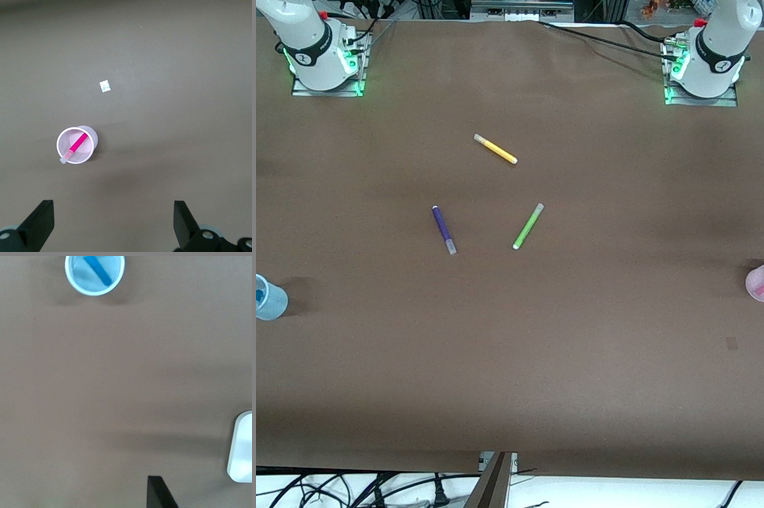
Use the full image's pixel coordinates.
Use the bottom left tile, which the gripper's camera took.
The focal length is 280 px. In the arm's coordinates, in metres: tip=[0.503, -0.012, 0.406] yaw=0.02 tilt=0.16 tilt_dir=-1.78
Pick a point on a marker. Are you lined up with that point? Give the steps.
Marker: at (99, 268)
Going straight down, the gripper lands at: (85, 355)
Gap right in the image ≈ 0.025 m
Gap up in the image ≈ 0.157 m
Image right, in the arm's axes = (cos(yaw), sin(yaw)) = (cos(0.02), sin(0.02)) = (1.000, 0.020)
Image up, in the arm's axes = (-sin(yaw), cos(yaw)) = (-0.020, 1.000)
Move = gap right × image right + gap up × image up = 0.025 × (1.000, 0.020) + 0.157 × (-0.020, 1.000) = (0.022, 0.158) m
Goal = tip + move = (0.503, -0.012) + (0.022, 0.158) = (0.525, 0.146) m
Length of the move = √(0.022² + 0.158²) = 0.160 m
Lined up (within 0.02 m)? 0.160 ≥ 0.02, so no
